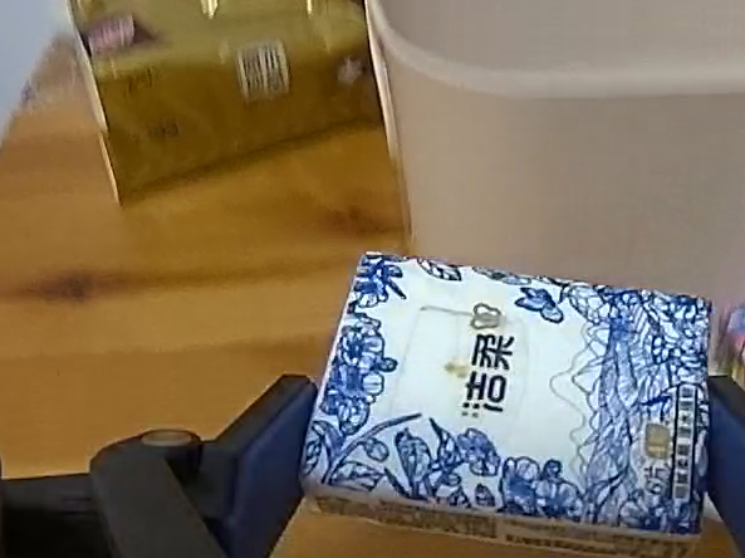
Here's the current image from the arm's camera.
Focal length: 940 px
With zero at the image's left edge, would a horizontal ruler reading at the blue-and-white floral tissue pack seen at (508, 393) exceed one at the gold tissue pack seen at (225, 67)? yes
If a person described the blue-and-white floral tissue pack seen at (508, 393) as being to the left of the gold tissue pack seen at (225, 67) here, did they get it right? no
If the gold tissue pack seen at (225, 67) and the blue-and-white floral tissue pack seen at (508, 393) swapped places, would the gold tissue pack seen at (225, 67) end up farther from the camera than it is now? no
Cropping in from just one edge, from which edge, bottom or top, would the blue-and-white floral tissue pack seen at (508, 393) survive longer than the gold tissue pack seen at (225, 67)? top
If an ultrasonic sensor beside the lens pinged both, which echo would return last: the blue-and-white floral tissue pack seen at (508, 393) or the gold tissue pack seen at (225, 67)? the gold tissue pack
